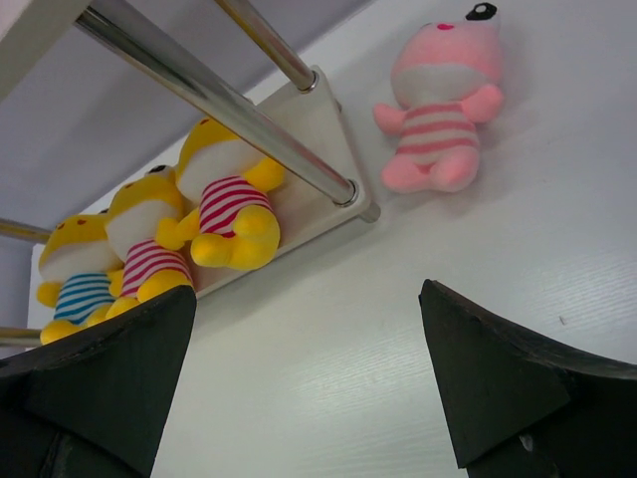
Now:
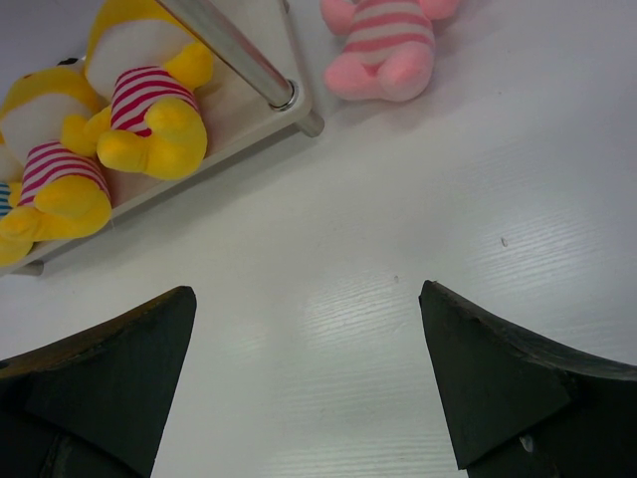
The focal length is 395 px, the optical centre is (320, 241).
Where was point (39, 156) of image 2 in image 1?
[138, 253]
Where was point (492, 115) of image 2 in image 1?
[538, 200]
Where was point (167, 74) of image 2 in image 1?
[246, 182]
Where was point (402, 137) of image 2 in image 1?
[454, 222]
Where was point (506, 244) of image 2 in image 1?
[565, 323]
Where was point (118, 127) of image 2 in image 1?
[207, 230]
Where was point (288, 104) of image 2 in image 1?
[350, 201]
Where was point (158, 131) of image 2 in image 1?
[243, 236]
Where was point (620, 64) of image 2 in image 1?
out of view
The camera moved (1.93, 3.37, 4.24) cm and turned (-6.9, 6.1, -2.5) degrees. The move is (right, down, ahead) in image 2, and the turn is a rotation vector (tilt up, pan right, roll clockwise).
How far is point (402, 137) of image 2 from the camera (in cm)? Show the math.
Match in image 1: (454, 222)
Lens distortion: small
With the camera's turn undone = (454, 222) rotated by (6.9, -6.1, 2.5) degrees = (412, 180)
Parallax in y = 180 - 137 = 43 px
Pixels from centre = 180 - 241 = -61 px
Depth = (focal length * move down - pixels from centre * move ahead) / parallax = (395 * 3.37 - (-61) * 4.24) / 43 = (1331.15 - (-258.64)) / 43 = 1589.79 / 43 = 37.0 cm
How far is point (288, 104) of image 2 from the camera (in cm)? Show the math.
Match in image 1: (350, 201)
Lens distortion: small
With the camera's turn undone = (350, 201) rotated by (6.9, -6.1, 2.5) degrees = (311, 153)
Parallax in y = 153 - 104 = 49 px
Pixels from centre = 153 - 241 = -88 px
Depth = (focal length * move down - pixels from centre * move ahead) / parallax = (395 * 3.37 - (-88) * 4.24) / 49 = (1331.15 - (-373.12)) / 49 = 1704.27 / 49 = 34.8 cm
